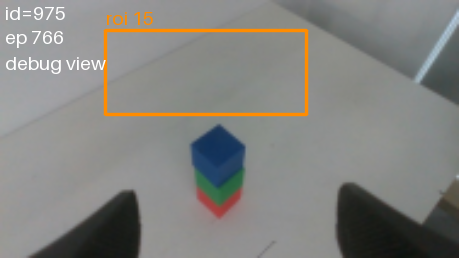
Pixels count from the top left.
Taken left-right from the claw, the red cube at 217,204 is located 2.1 centimetres left.
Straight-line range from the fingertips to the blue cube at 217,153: 27.6 centimetres.
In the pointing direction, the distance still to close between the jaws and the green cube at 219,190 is 27.1 centimetres.
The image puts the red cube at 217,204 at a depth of 47.5 centimetres.
